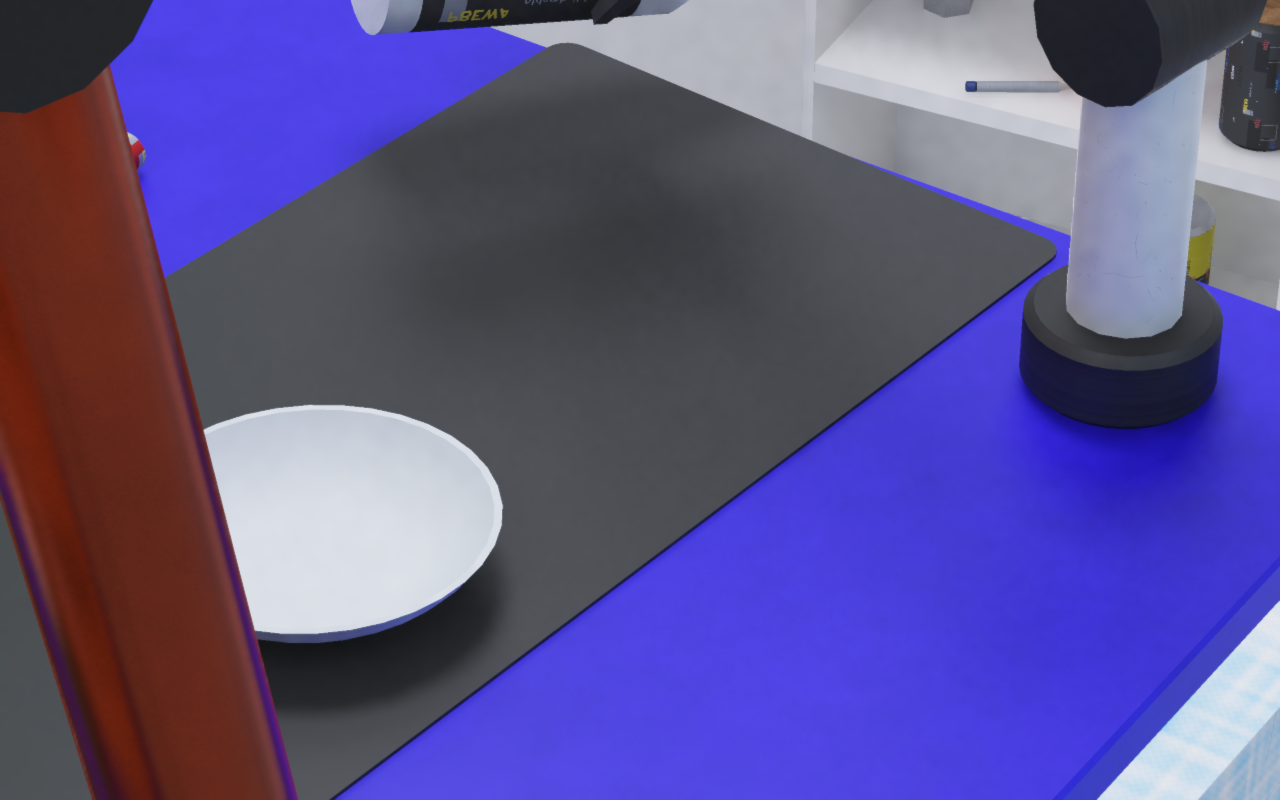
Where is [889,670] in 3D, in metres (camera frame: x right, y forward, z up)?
(0.091, 1.421, -0.099)

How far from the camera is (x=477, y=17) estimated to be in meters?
1.665

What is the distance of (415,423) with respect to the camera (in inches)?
58.92

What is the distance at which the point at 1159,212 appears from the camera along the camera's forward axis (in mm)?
1503

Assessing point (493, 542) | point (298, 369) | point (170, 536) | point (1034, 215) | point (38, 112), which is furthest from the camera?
point (1034, 215)

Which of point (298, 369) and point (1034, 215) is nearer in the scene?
point (298, 369)

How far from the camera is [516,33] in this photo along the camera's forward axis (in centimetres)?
282.0

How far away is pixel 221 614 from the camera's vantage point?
0.984 meters

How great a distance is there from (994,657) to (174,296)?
399 mm

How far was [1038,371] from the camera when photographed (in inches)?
60.97

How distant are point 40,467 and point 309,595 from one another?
1.696 feet

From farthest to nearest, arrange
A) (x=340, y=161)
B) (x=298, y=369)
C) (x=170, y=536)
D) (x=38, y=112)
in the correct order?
(x=340, y=161) > (x=298, y=369) > (x=170, y=536) > (x=38, y=112)

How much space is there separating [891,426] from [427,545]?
200 millimetres

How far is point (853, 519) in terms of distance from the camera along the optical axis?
58.90 inches

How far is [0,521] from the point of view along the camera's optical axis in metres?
1.491

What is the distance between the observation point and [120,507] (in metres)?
0.943

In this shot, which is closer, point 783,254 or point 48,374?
point 48,374

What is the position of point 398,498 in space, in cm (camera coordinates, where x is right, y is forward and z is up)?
(-9.2, 149.0, -3.8)

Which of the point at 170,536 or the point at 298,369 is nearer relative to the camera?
the point at 170,536

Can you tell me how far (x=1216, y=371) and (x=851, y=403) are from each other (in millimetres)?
146

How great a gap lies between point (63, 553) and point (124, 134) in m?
0.113

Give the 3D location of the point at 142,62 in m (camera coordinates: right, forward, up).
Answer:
(-0.227, 1.778, 0.154)

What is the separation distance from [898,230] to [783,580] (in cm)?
24.7
